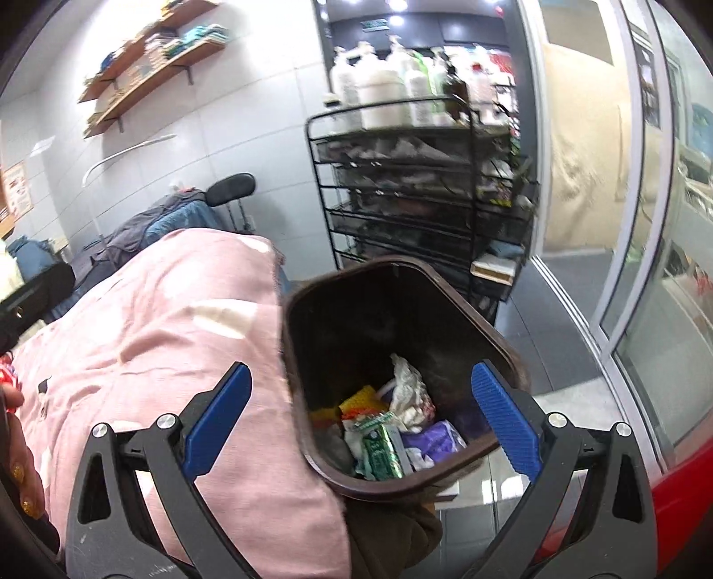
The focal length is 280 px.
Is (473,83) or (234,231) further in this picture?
(234,231)

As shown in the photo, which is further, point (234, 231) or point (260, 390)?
point (234, 231)

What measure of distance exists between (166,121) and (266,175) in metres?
0.778

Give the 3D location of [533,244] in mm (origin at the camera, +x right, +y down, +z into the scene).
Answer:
(1010, -255, 1370)

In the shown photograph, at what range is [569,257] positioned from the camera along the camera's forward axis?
4.428 ft

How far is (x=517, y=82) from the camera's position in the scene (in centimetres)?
92.0

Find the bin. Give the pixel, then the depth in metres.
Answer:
(463, 303), 0.297 metres

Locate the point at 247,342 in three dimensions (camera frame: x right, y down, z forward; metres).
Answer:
(-0.108, 0.052, 0.242)

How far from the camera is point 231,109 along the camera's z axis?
42.17 inches

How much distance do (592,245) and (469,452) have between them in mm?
1872

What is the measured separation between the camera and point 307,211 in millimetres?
1391

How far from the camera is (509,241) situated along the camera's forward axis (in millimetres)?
502

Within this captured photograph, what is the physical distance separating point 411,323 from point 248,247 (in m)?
0.314

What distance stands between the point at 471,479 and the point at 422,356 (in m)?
0.495

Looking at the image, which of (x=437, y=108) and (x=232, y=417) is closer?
(x=232, y=417)

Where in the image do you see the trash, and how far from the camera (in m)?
(387,432), 0.369 m

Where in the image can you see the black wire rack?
[424,200]

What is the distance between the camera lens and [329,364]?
456 mm

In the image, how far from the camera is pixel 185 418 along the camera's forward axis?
0.067 meters

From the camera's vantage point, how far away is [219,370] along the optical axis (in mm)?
195
